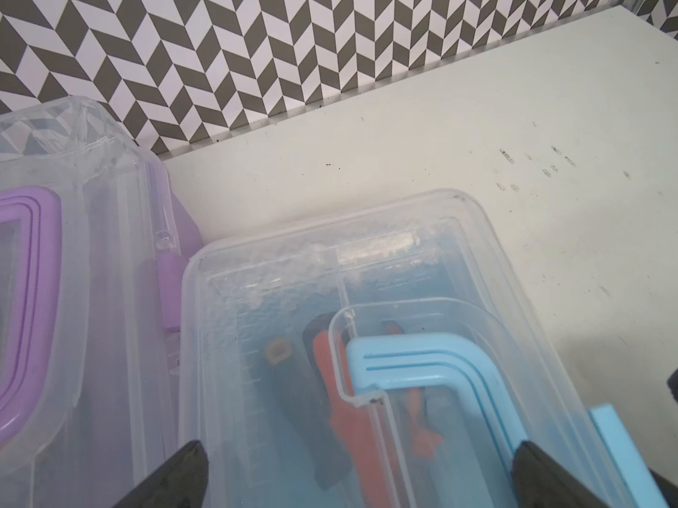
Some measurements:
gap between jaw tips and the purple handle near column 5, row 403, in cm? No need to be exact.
The gap between the jaw tips and the purple handle near column 5, row 403 is about 12 centimeters.
